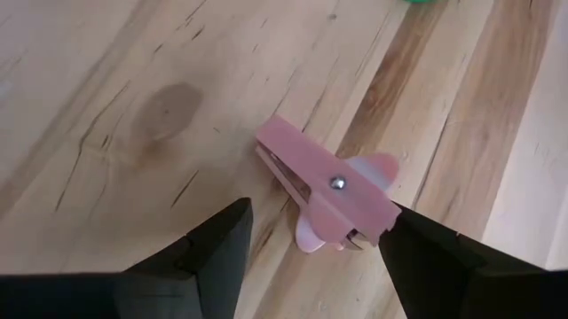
Where along the depth axis is the pink staple remover located at (x=330, y=188), counting from the camera? (in cm)
Answer: Depth: 8.8 cm.
Where along the depth axis is the spot at (x=549, y=123), counting from the camera? (in cm)
Answer: Depth: 16.2 cm.
Where along the depth axis is the spot at (x=280, y=125), counting from the camera? (in cm)
Answer: Depth: 9.9 cm.
